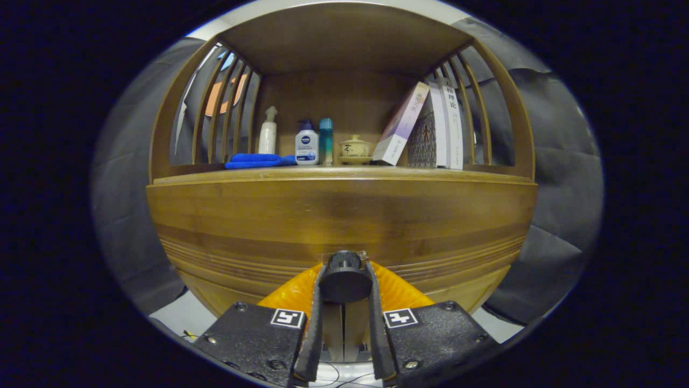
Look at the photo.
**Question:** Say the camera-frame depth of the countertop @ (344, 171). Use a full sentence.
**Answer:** Looking through the camera, the countertop @ (344, 171) is about 128 millimeters away.

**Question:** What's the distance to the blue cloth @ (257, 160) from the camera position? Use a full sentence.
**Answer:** Looking through the camera, the blue cloth @ (257, 160) is about 319 millimeters away.

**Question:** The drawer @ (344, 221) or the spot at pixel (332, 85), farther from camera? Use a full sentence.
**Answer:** Comparing the spot at pixel (332, 85) and the drawer @ (344, 221), the more distant object is the spot at pixel (332, 85).

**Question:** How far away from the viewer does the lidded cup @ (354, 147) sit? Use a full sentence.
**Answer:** From where the picture was taken, the lidded cup @ (354, 147) is about 388 millimeters away.

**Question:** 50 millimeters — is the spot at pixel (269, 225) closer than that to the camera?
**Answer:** no

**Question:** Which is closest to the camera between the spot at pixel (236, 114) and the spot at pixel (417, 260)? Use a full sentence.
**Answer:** Out of the spot at pixel (236, 114) and the spot at pixel (417, 260), closest to the camera is the spot at pixel (417, 260).

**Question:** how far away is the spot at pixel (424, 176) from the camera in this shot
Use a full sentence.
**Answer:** The distance between the camera and the spot at pixel (424, 176) comes out to 127 millimeters.

